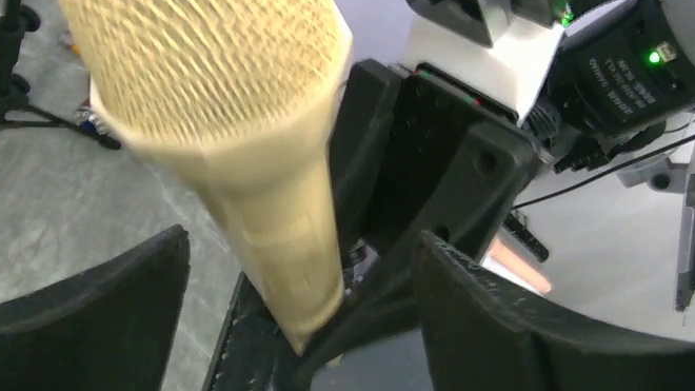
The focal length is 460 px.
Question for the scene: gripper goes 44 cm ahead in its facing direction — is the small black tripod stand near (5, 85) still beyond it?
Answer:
No.
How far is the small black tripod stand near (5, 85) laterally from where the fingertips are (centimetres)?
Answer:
Should be 26 cm left.
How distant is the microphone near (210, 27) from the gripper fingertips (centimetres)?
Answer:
The fingertips are 10 cm from the microphone near (210, 27).
